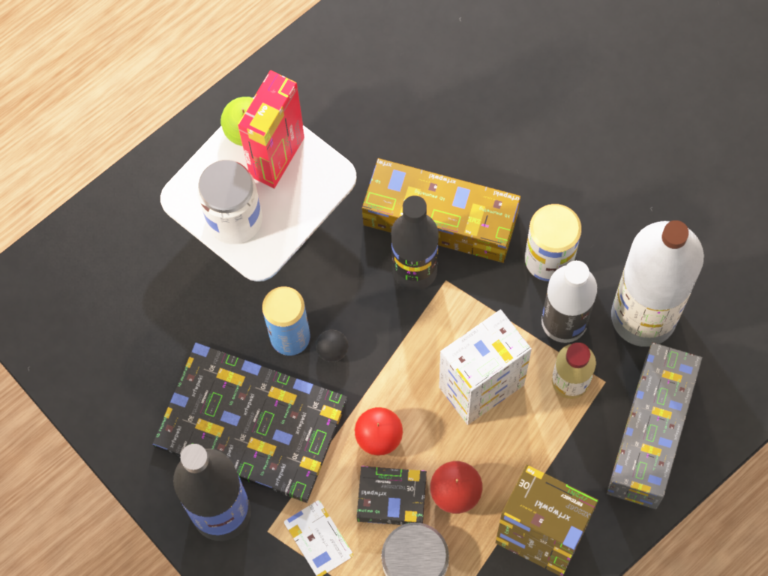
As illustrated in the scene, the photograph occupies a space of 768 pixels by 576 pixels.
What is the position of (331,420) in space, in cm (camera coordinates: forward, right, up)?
(233.1, -6.9, -17.2)

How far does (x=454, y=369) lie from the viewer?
219.8 cm

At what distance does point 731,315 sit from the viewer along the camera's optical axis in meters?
2.387

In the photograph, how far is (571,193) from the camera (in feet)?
8.028

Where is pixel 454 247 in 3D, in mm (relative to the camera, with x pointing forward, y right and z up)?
(2416, 95, 54)

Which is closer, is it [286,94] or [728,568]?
[286,94]

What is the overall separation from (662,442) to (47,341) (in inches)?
32.24

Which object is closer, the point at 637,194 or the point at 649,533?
the point at 649,533

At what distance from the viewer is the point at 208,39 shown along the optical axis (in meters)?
3.387

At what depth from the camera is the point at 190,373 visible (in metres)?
2.355

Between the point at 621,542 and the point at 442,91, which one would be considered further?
the point at 442,91

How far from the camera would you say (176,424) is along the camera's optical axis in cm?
233.3

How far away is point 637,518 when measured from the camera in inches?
90.56

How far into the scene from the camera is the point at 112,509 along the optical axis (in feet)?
10.162

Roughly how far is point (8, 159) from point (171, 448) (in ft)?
3.820

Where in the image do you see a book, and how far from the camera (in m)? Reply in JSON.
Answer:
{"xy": [253, 420], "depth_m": 2.333}

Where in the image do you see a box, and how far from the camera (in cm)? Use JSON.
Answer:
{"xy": [544, 520], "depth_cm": 211.3}

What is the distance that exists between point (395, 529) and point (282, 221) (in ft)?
1.384

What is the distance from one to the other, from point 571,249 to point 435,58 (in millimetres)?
385
